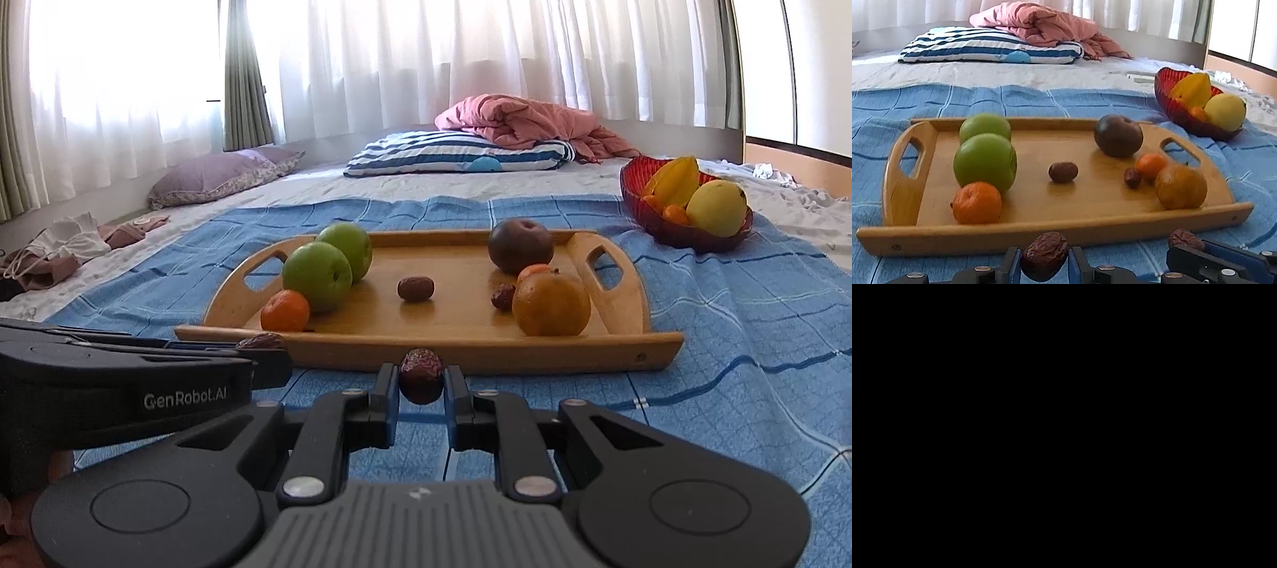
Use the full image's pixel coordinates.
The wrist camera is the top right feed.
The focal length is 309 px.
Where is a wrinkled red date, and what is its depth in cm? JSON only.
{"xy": [1046, 255], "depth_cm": 14.5}
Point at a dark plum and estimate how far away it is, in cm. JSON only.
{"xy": [1118, 135], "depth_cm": 36.7}
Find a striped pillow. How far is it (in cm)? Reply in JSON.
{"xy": [990, 47], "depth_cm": 101.5}
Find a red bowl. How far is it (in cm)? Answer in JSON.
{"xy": [1184, 118], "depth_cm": 52.1}
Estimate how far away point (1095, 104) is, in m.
0.59
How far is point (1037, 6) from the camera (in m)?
1.03
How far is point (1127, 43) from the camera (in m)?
1.61
